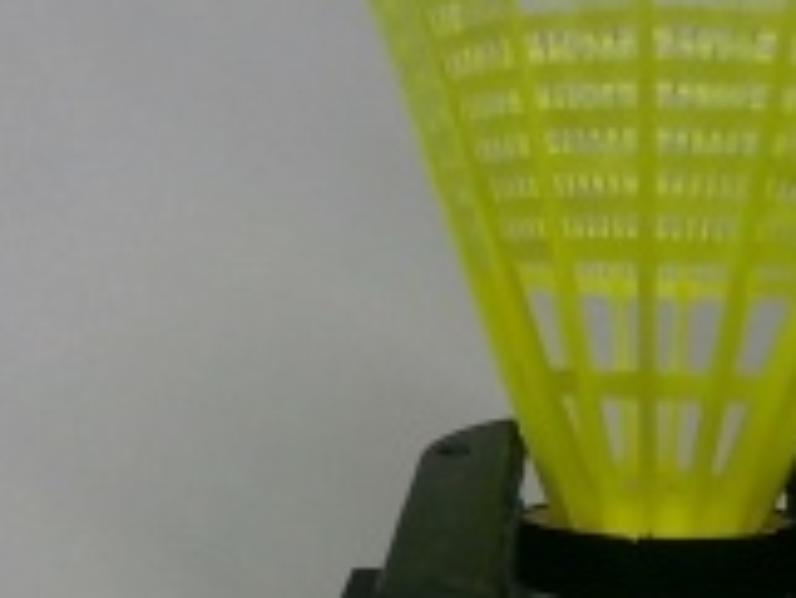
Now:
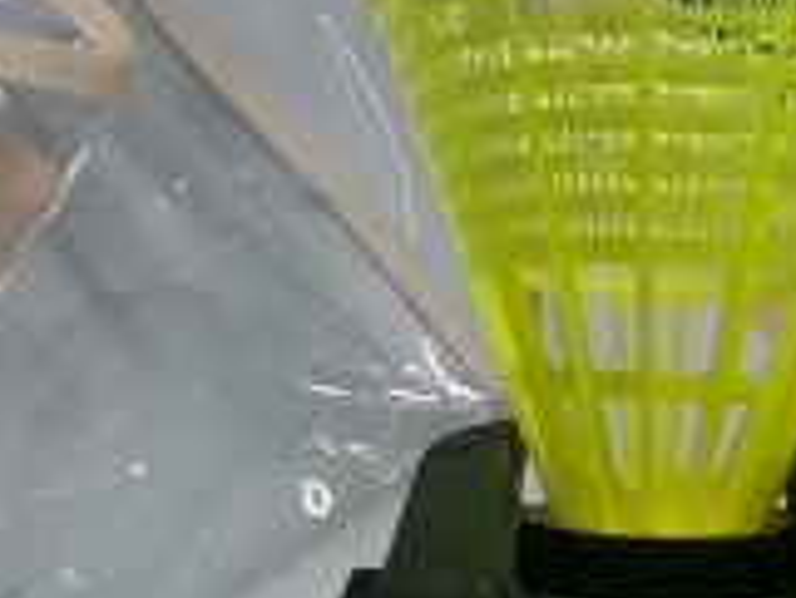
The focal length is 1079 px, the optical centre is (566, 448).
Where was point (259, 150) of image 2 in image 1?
out of view
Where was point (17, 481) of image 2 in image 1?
out of view
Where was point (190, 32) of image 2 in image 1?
out of view
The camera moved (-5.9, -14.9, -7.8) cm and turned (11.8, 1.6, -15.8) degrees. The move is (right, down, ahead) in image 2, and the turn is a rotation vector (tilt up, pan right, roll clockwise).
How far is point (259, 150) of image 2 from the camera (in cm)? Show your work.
In image 1: out of view, so can't triangulate
Estimated depth ≈ 36.6 cm
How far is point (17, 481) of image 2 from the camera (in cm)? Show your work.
In image 1: out of view, so can't triangulate
Estimated depth ≈ 30.6 cm
